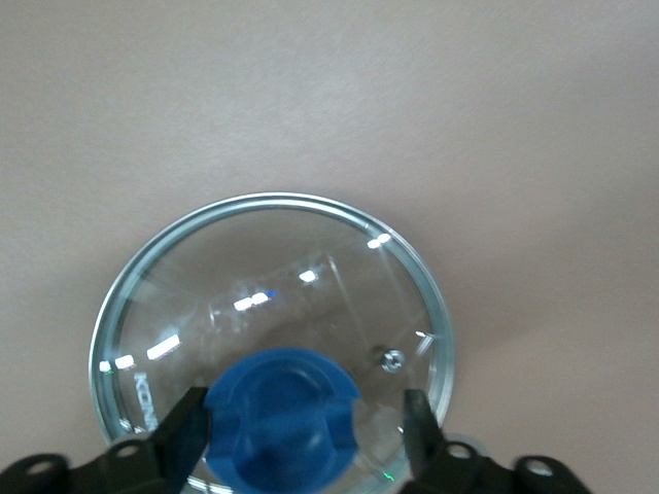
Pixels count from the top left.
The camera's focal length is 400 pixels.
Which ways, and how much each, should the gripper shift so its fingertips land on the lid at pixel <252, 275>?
0.030 metres to the left, 0.047 metres up and 0.039 metres forward, gripper frame.

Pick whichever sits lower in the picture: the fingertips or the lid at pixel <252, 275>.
The fingertips are lower in the picture.

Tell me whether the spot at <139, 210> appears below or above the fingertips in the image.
The spot at <139, 210> appears above the fingertips in the image.

